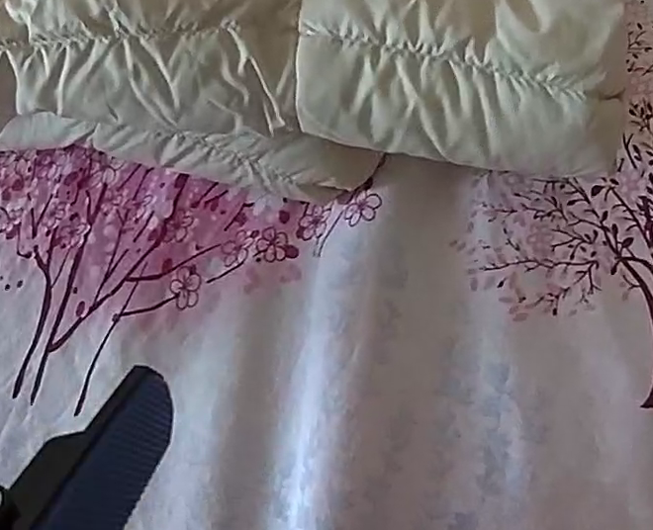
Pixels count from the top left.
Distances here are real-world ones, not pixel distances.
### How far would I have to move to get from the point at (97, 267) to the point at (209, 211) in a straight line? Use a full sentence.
A string stretched from the point at (97, 267) to the point at (209, 211) would measure 0.047 m.

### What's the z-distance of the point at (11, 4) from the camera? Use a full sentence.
The depth at the point at (11, 4) is 0.154 m.

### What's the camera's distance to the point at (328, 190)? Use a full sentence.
The point at (328, 190) is at a depth of 0.202 m.

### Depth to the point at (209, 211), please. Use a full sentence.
Along the camera's viewing axis, the point at (209, 211) is 0.214 m out.

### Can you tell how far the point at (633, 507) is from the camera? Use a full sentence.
The z-distance from the camera to the point at (633, 507) is 0.148 m.

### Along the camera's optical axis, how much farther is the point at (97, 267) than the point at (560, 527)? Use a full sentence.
The point at (97, 267) is more remote from the camera than the point at (560, 527) by 0.062 m.

